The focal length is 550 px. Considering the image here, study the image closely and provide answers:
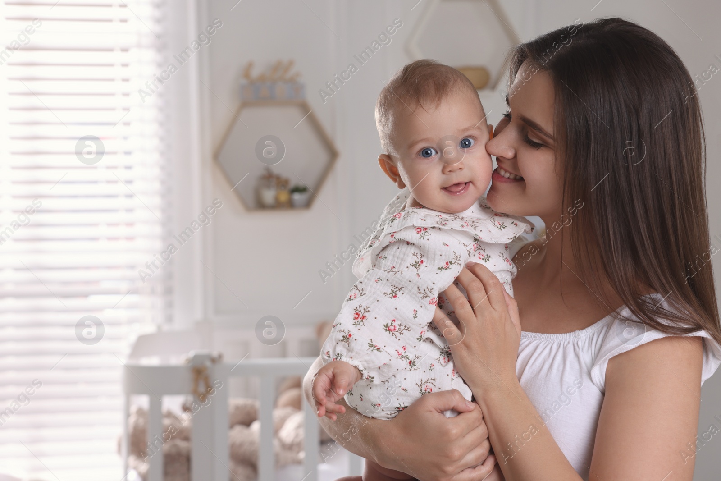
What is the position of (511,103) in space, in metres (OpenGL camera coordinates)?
(0.30, 0.27, -1.08)

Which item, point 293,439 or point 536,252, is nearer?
point 536,252

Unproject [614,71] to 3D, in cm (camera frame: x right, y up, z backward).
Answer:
(44, 29, -94)

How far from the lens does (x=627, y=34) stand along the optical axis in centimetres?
98

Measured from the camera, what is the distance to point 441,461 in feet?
3.08

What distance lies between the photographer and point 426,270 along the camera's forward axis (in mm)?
980

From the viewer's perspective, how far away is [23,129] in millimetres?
2695

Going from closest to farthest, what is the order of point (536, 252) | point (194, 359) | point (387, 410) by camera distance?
point (387, 410) → point (536, 252) → point (194, 359)

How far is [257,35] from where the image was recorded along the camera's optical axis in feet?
9.36

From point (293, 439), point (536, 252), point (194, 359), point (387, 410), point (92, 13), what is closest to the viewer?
point (387, 410)

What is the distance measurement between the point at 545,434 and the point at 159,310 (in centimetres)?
239

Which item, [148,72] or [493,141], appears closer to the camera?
[493,141]

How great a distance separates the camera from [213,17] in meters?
2.83

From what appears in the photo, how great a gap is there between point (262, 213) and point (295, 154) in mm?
362

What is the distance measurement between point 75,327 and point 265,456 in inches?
57.0

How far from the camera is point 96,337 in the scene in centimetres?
274

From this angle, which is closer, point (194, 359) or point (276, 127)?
point (194, 359)

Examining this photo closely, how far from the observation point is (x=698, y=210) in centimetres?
96

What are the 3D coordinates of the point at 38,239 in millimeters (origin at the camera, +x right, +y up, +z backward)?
(-1581, 7, -2701)

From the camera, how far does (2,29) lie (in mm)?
2668

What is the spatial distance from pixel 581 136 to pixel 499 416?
0.50 m

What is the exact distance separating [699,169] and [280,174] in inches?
87.7

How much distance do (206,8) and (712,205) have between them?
2447 millimetres
